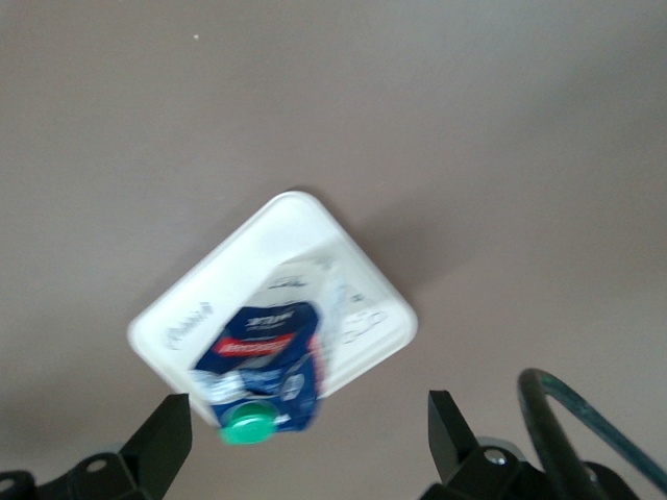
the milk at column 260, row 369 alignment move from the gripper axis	left by 0.038 metres; down by 0.028 metres
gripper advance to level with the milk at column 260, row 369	0.096 metres
